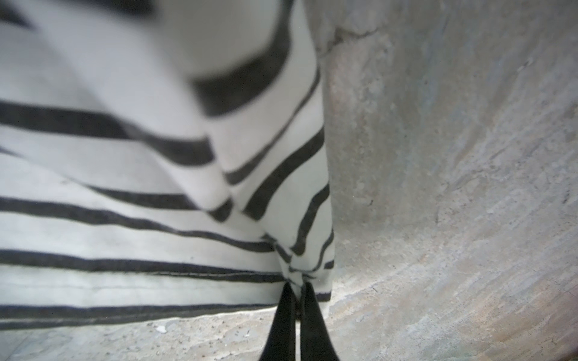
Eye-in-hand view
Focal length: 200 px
> distance the spot at pixel x=89, y=297 and the spot at pixel x=449, y=339
Measure in metres.
Just about 0.228 metres.
> Given 0.3 metres, is the spot at pixel x=387, y=344 nearer the camera than that?
Yes.
> In terms of distance to the camera, which is greater: the spot at pixel x=368, y=246 or the spot at pixel x=449, y=339?
The spot at pixel x=449, y=339 is the farther one.
> Figure out whether the spot at pixel x=89, y=297 or the spot at pixel x=466, y=205 is nearer the camera.
The spot at pixel x=89, y=297.
> Please give distance of the spot at pixel x=466, y=205 from the spot at pixel x=387, y=344. Measure in metres.
roughly 0.109 metres
